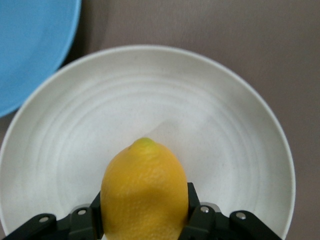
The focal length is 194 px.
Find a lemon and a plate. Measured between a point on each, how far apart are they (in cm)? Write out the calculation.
Lemon: at (144, 192), depth ~ 11.1 cm
Plate: at (215, 115), depth ~ 15.8 cm
Difference across the image ~ 7.1 cm
Depth difference = 15.8 - 11.1 = 4.7 cm
Total distance = sqrt(difference across the image**2 + depth difference**2) = sqrt(7.1**2 + 4.7**2) = 8.5 cm
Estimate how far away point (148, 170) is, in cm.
11.7
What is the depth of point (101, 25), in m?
0.154
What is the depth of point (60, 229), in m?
0.104
